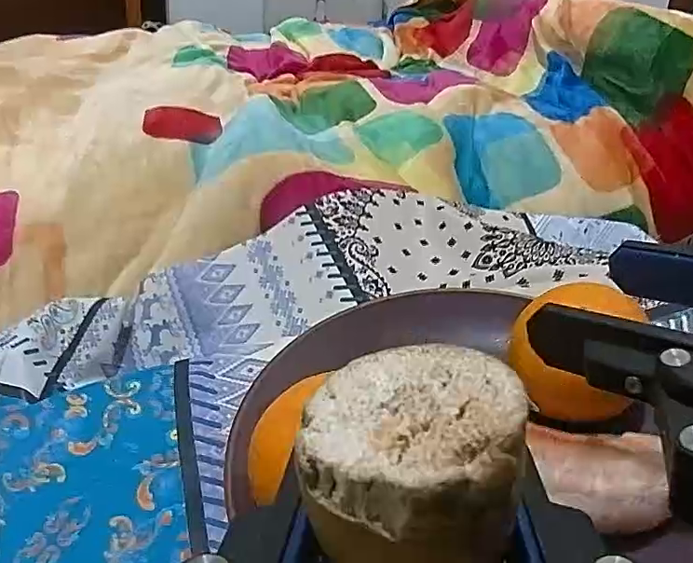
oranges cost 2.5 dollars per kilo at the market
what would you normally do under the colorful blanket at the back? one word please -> sleep
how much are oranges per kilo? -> 2.5 dollars
Camera distance of the patterned bedsheet seen at (x=12, y=489)? (Unit: mm) Roughly is fine. Format: JSON -> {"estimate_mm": 208}
Of the dark brown plate seen at (x=413, y=317) and the spot at (x=237, y=502), which sits deeper in the scene? Format: JSON -> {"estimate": "dark brown plate seen at (x=413, y=317)"}
Estimate how far from the lens the spot at (x=63, y=28) is. (Unit: mm) Roughly is fine. Format: JSON -> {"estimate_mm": 2100}
Judging from the image, how far is the dark brown plate seen at (x=413, y=317) from the spot at (x=237, y=502)? (Unit: mm) Roughly is fine. Format: JSON -> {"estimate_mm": 125}
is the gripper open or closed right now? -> the gripper is open, with its jaws apart around an object.
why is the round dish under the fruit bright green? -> it's not green, it's dark brown
